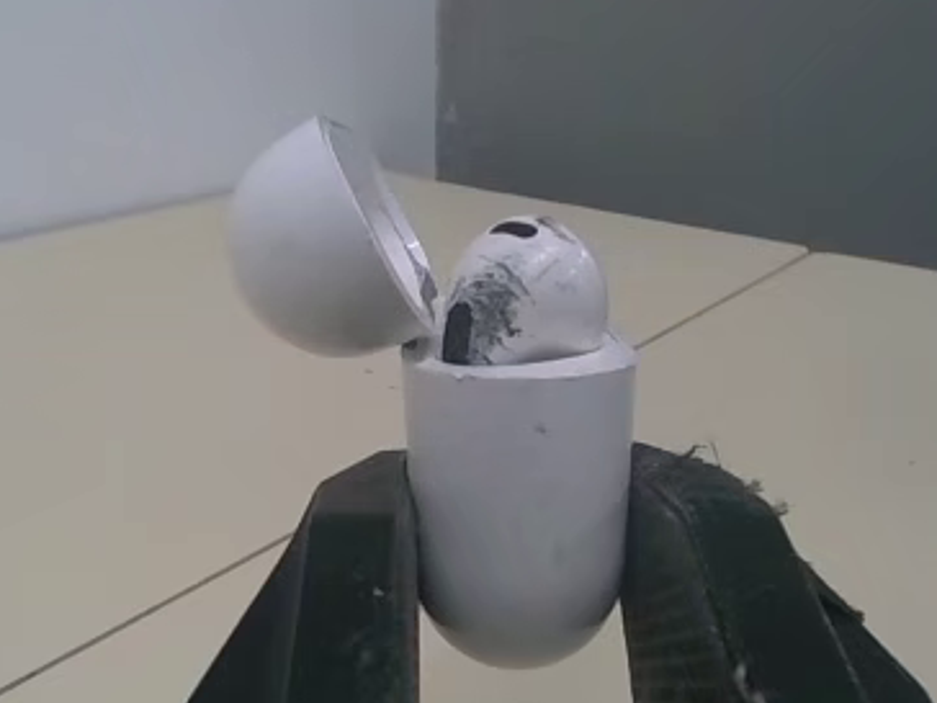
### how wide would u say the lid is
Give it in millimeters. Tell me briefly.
Probably around 15 millimeters.

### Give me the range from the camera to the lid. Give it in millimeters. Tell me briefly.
The depth is 80 millimeters.

